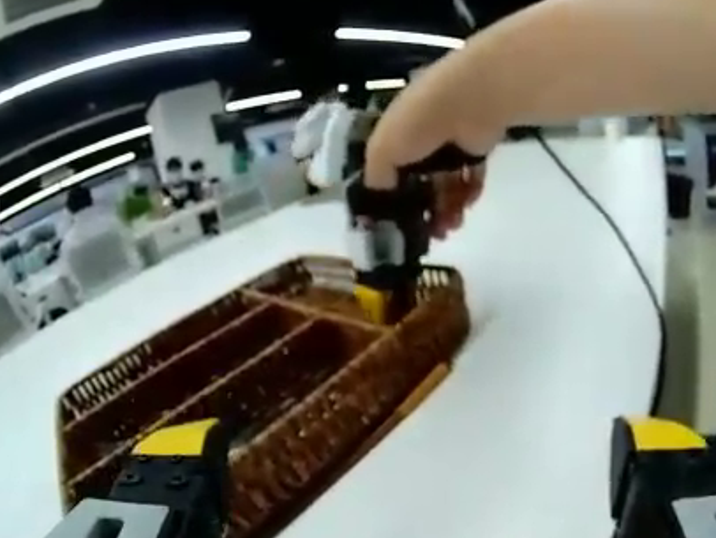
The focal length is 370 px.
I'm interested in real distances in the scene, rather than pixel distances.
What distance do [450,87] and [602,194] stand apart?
524mm

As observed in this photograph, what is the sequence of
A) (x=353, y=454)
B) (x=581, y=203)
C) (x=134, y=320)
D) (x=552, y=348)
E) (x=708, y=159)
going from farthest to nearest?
1. (x=708, y=159)
2. (x=134, y=320)
3. (x=581, y=203)
4. (x=552, y=348)
5. (x=353, y=454)

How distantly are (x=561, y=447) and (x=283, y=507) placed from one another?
0.162 meters

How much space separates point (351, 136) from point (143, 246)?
2.447m

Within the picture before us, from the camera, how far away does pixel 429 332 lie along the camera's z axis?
26.6cm

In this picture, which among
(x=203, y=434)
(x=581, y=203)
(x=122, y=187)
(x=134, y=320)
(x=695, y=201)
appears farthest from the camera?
(x=122, y=187)

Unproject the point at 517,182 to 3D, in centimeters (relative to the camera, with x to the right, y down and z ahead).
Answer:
(36.2, -20.0, 78.4)

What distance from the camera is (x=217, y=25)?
9.208 feet

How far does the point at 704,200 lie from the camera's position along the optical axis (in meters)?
1.655

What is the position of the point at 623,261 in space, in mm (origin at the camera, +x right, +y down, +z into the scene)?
(283, -7, 327)

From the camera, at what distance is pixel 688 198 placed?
1783 millimetres

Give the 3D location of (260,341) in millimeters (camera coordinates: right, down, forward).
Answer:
(-97, 70, 353)

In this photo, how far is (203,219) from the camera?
253.0 cm

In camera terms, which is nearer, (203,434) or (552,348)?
(203,434)

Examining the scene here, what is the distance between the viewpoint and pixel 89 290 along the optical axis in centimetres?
184.0

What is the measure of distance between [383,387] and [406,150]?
0.152 metres

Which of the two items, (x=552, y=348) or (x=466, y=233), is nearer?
(x=552, y=348)

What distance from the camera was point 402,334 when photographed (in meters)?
0.248

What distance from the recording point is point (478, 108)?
193 millimetres

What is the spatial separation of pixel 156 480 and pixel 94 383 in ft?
1.040

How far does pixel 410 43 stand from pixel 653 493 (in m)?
4.476

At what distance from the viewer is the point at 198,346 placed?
1.021ft
